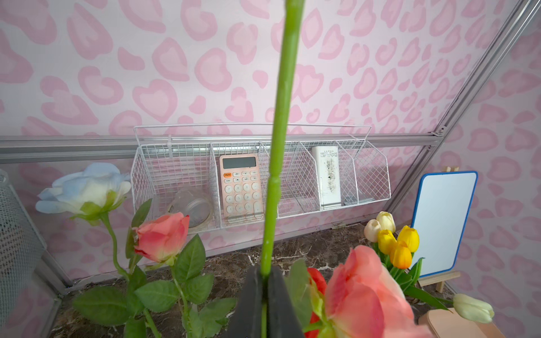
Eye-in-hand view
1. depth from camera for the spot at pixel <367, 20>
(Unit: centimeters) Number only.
39.6
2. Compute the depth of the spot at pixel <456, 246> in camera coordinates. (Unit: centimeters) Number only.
57.1
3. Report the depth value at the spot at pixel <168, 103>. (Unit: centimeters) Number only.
35.4
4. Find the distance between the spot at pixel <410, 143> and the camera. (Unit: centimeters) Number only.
63.5
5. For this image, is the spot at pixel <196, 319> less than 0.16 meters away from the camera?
no
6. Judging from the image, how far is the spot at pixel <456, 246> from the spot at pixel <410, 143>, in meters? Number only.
0.319
